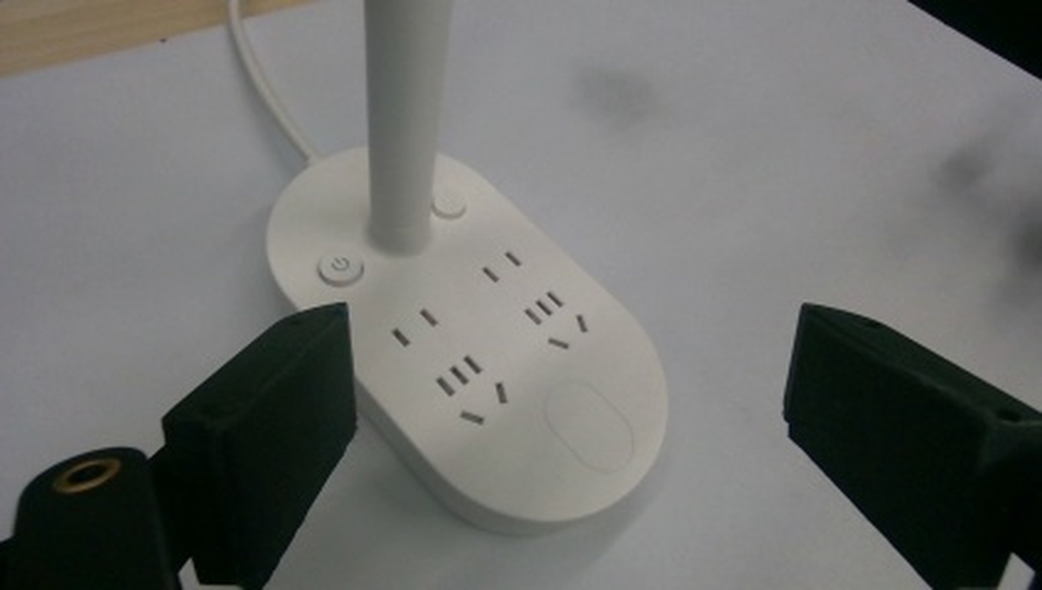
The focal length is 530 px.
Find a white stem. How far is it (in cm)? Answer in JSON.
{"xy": [406, 116], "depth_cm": 15.3}
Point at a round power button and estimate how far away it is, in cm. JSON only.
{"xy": [340, 266], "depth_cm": 19.6}
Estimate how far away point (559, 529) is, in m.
0.177
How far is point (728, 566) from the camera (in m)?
0.199
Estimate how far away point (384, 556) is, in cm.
17.8
